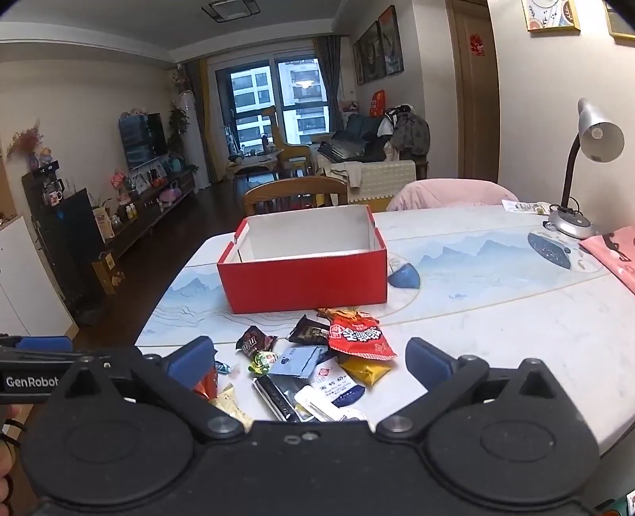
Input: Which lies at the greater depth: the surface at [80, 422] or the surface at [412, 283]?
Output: The surface at [412, 283]
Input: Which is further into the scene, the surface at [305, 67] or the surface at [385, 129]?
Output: The surface at [305, 67]
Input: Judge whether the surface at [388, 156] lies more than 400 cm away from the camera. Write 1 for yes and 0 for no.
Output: 0
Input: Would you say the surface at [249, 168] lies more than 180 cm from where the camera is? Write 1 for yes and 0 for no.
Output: 1
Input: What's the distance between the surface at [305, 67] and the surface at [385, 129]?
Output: 312 cm
